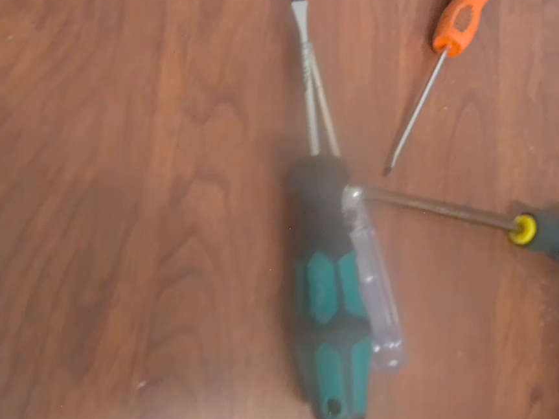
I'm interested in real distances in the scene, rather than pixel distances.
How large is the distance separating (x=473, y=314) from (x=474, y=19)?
0.14 meters

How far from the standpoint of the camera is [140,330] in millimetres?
163

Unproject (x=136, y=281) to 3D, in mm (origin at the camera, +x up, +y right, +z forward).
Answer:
(-26, -56, 165)

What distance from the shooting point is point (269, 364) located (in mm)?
180

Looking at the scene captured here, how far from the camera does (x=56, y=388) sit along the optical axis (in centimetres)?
14.9

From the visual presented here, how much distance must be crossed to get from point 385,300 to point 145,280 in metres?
0.10

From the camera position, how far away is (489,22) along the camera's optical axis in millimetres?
259

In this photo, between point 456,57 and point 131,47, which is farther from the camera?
point 456,57

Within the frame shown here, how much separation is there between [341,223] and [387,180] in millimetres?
50

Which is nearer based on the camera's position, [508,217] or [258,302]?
[258,302]

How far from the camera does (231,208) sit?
18.3cm

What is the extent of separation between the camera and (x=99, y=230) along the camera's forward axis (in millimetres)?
162

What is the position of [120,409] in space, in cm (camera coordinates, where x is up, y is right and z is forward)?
(-6.9, -5.9, 15.6)

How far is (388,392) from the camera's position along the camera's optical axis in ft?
0.65

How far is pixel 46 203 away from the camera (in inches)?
6.16

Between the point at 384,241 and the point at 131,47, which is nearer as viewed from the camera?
the point at 131,47

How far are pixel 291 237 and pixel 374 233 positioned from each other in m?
0.04

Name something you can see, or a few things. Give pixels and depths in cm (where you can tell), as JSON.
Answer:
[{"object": "loose black-and-teal screwdriver", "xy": [330, 300], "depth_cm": 16.5}, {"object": "transparent-handled screwdriver", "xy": [374, 285]}]
